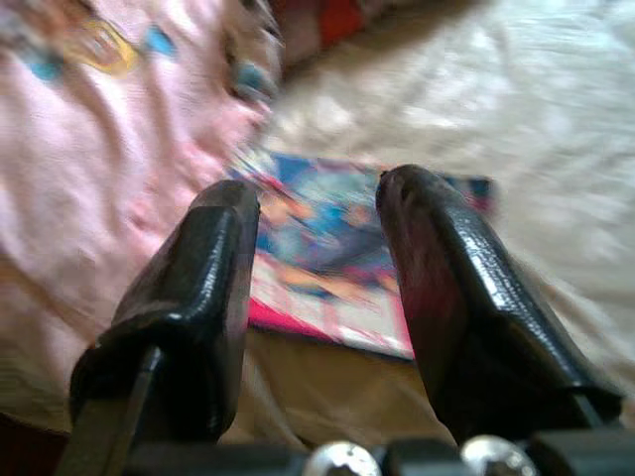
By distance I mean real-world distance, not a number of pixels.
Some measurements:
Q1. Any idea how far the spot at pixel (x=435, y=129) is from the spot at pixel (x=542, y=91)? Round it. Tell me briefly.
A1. About 0.13 m, straight-line.

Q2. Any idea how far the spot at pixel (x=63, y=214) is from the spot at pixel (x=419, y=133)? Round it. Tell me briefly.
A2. About 0.30 m, straight-line.

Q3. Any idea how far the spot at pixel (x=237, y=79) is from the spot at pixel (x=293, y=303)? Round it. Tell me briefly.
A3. About 0.23 m, straight-line.

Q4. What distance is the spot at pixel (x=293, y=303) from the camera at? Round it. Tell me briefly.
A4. 0.26 m from the camera.

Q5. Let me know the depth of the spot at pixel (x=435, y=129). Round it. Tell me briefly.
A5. That's 0.36 m.

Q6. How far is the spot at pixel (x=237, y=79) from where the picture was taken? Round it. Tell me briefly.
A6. It's about 0.37 m away.

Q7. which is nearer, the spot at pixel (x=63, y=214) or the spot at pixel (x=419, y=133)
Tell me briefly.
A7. The nearer one is the spot at pixel (x=63, y=214).

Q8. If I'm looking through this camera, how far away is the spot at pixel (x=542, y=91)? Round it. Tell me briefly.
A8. The spot at pixel (x=542, y=91) sits about 0.39 m away.

